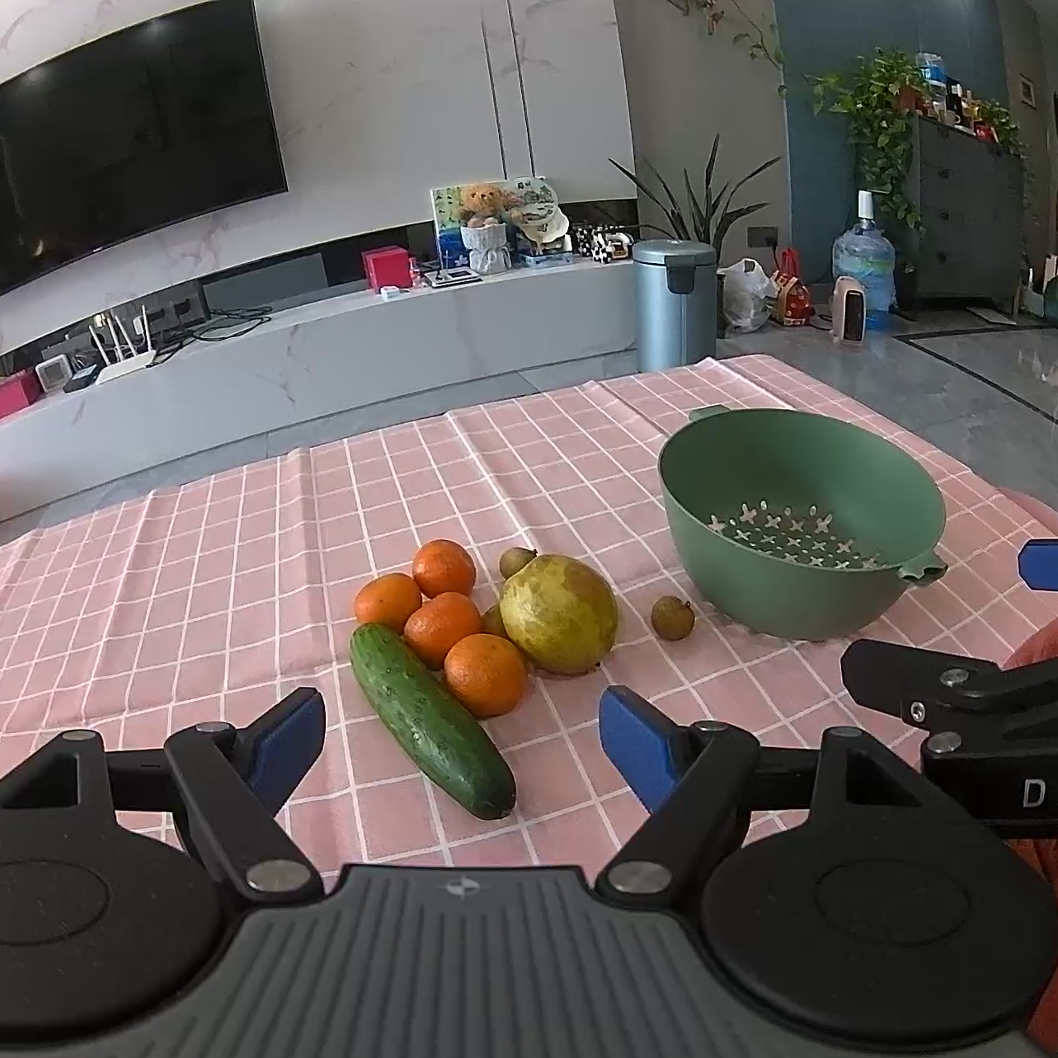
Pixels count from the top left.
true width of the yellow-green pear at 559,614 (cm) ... 7
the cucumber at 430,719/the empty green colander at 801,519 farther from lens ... empty green colander
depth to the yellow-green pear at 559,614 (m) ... 0.31
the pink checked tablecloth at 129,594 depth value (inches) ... 19
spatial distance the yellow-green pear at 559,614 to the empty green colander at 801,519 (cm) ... 24
